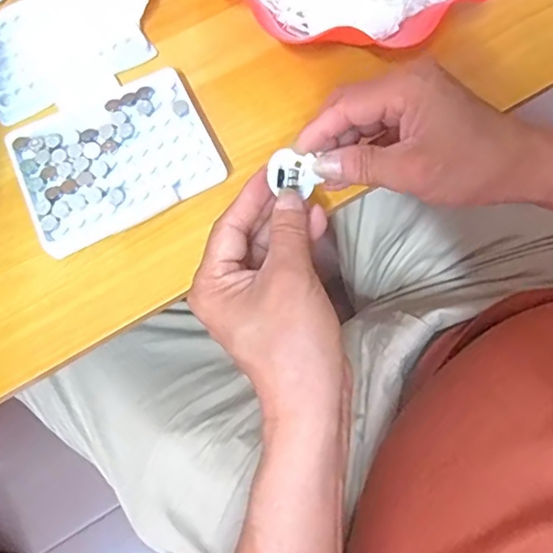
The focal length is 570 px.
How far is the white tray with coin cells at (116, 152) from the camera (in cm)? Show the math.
Edge pixels: (22, 194), (200, 112)
True span ~ 13.9 cm
Span in the image = sqrt((200 - 22)**2 + (194 - 112)**2) = 196 px
Distance from the camera = focal length * true span / span in the image = 570 * 13.9 / 196 = 40.4 cm
